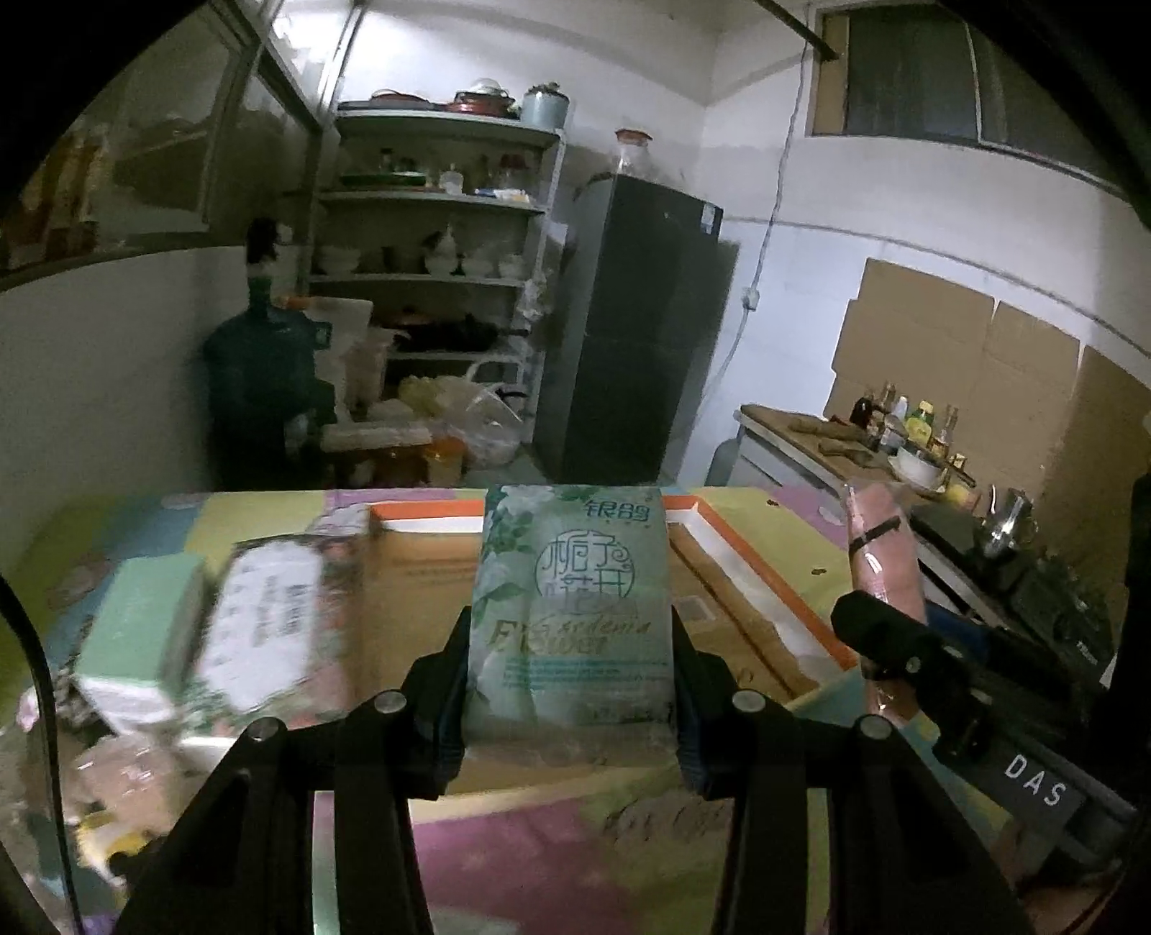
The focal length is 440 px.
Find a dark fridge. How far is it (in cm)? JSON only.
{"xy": [641, 331], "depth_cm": 186.6}
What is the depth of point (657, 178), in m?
1.941
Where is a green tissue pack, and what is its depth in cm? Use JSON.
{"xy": [576, 605], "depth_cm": 10.0}
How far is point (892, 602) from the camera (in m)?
0.123
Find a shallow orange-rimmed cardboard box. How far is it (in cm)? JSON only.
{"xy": [727, 547], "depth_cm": 37.5}
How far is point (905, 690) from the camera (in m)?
0.112
